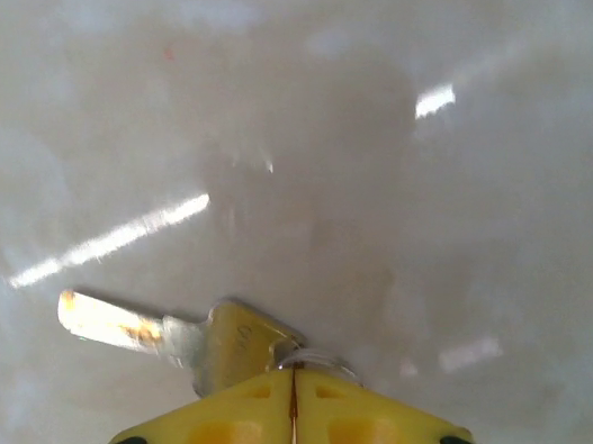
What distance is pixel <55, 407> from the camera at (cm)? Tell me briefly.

Depth: 10.4 centimeters.

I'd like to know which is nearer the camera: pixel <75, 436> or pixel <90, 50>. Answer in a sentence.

The closer one is pixel <90, 50>.

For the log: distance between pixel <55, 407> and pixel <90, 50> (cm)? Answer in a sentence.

They're about 8.2 centimeters apart.

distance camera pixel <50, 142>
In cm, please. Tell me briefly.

Somewhere near 8.3 centimeters.

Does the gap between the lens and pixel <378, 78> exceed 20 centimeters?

No

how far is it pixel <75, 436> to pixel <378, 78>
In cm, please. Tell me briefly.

Just about 10.8 centimeters.

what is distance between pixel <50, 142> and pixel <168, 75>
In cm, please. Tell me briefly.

Roughly 2.7 centimeters in a straight line.

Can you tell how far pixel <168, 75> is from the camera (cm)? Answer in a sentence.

I'd estimate 7.7 centimeters.

